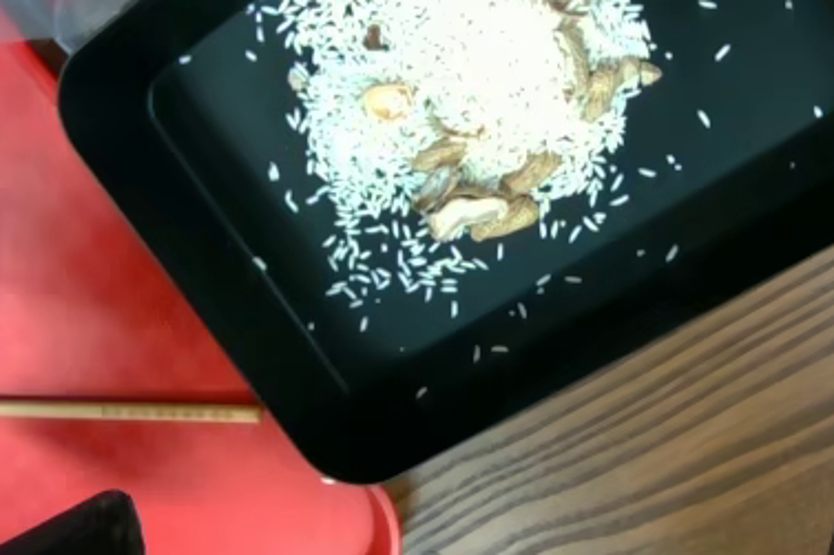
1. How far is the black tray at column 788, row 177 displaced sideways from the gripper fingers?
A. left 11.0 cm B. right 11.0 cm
B
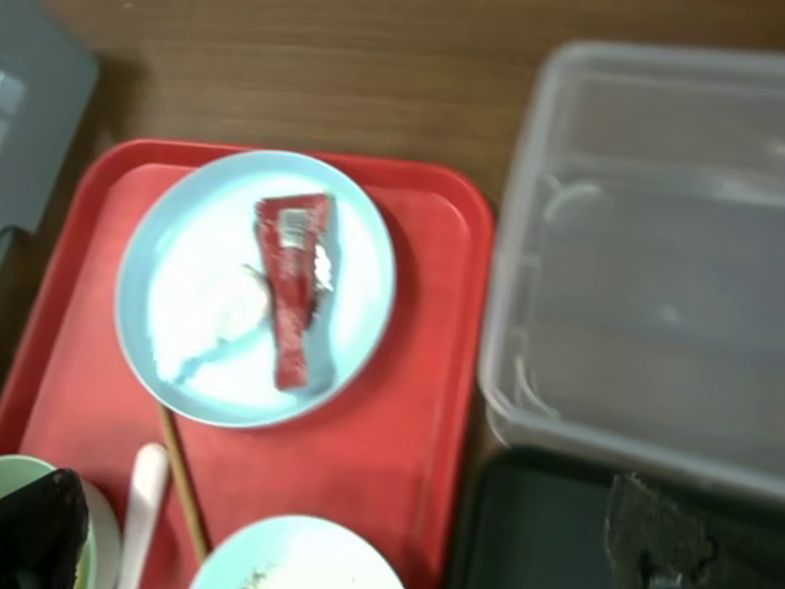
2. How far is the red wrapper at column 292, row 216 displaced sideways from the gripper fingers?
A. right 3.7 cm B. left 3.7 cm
B
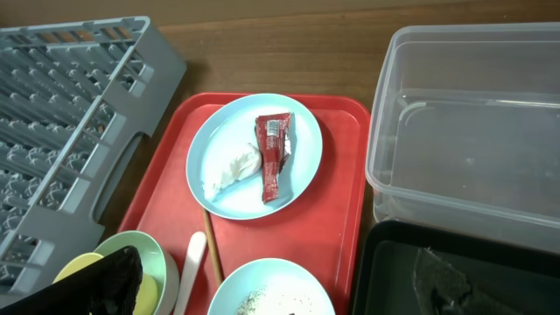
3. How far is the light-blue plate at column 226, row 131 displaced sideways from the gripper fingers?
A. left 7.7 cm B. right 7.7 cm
A
